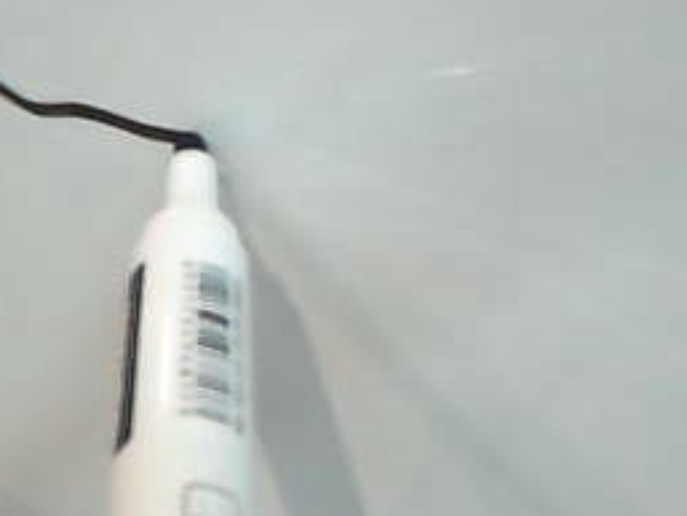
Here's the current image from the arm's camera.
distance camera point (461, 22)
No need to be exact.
14 centimeters
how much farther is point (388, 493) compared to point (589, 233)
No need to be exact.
5 centimeters
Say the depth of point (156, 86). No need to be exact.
17 centimeters
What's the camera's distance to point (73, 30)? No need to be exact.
18 centimeters
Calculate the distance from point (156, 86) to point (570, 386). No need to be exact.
7 centimeters
